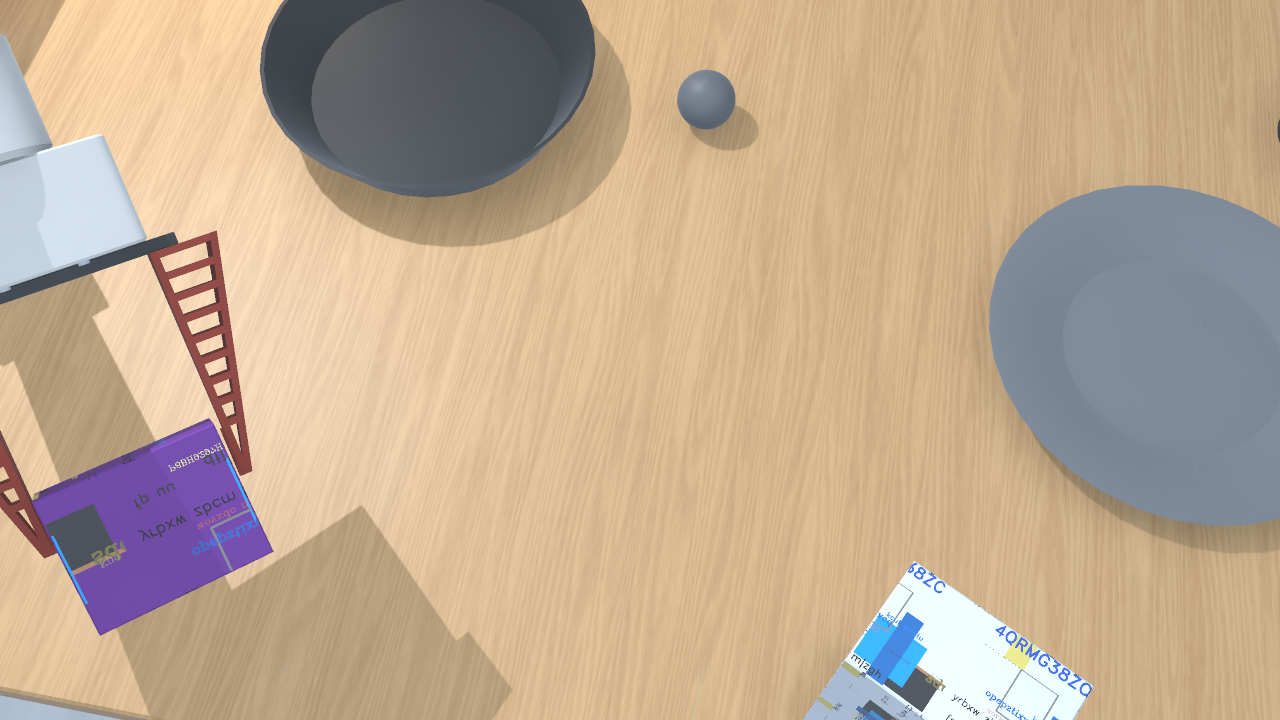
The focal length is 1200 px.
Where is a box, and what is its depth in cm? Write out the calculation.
Pixel: (152, 525)
Endpoints: (119, 457), (185, 593)
Span in the image = sqrt((185 - 119)**2 + (593 - 457)**2) = 151 px
Real span ~ 7.1 cm
Depth = focal length * real span / span in the image = 1200 * 7.1 / 151 = 56.4 cm
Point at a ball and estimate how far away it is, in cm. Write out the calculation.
Pixel: (706, 99)
Endpoints: (706, 70), (706, 129)
Span in the image = 129 - 70 = 59 px
Real span ~ 4.1 cm
Depth = focal length * real span / span in the image = 1200 * 4.1 / 59 = 83.4 cm
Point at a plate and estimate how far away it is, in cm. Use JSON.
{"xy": [1150, 349], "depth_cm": 80.8}
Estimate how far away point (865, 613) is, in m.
0.727
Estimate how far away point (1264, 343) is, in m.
0.811
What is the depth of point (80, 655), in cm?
70.9
